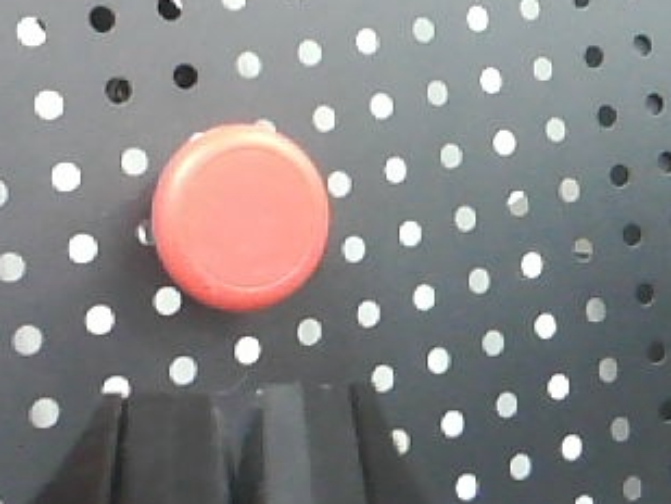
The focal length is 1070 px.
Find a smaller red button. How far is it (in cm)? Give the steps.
Position in the image: (242, 222)
Edges: (174, 151), (304, 282)
Size in pixels = √((304 − 174)² + (282 − 151)²) = 185 px
Actual size ≈ 3.9 cm
Depth = focal length × actual size ÷ size in pixels = 1070 × 3.9 ÷ 185 = 22.6 cm
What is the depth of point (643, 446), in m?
0.278
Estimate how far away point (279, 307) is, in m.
0.242
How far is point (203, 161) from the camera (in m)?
0.217
